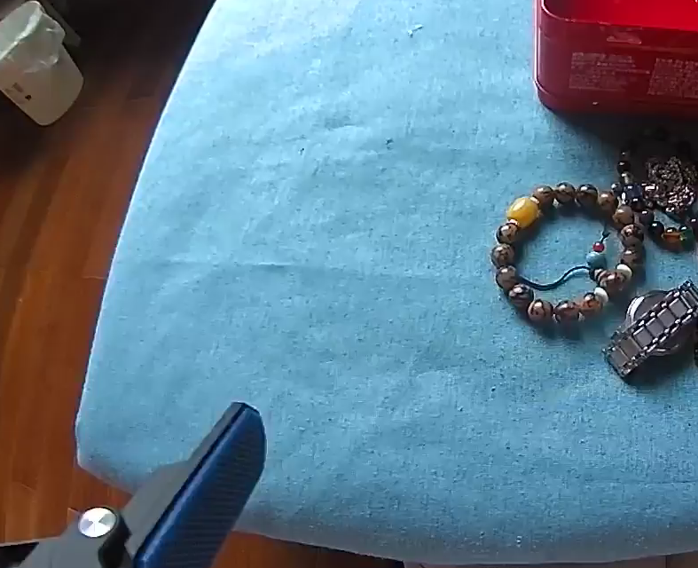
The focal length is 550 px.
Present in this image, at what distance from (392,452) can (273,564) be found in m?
0.646

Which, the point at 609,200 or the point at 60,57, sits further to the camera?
the point at 60,57

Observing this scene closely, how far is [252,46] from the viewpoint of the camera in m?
0.371

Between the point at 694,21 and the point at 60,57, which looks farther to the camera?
the point at 60,57

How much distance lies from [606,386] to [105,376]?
0.271 metres

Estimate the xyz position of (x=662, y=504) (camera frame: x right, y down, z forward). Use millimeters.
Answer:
(127, 98, 191)

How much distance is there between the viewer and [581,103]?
26.7 cm

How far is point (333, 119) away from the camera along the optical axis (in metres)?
0.319

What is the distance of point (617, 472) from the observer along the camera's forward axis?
0.664 ft

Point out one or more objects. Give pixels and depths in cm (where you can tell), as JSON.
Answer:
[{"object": "white bin", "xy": [29, 60]}, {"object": "yellow bead", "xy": [523, 212], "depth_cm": 25.4}, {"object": "metal watch", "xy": [654, 327], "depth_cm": 20.9}, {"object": "table", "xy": [327, 195], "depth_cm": 29.8}]

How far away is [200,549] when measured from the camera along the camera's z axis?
0.276 feet

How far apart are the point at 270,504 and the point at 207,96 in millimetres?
267

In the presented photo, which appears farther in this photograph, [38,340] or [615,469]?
[38,340]

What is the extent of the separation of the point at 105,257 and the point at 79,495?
18.36 inches

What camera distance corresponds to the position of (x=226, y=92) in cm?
35.7

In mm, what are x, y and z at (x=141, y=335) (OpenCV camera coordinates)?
(-122, 31, 301)

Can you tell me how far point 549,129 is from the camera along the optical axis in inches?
10.87

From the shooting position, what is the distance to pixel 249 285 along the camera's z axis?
0.291m
